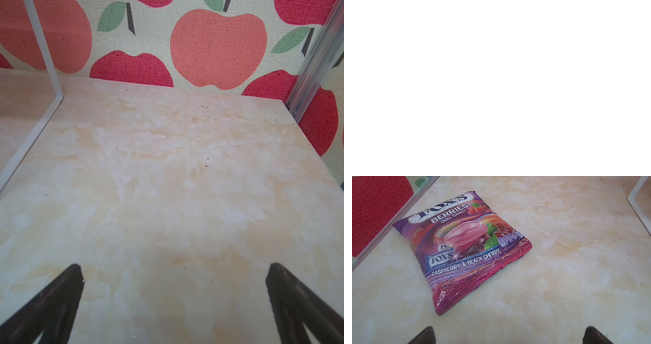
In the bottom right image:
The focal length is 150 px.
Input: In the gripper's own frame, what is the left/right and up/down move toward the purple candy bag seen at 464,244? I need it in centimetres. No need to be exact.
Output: 5 cm left, then 1 cm up
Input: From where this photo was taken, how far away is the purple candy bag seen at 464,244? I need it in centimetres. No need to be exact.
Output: approximately 18 cm
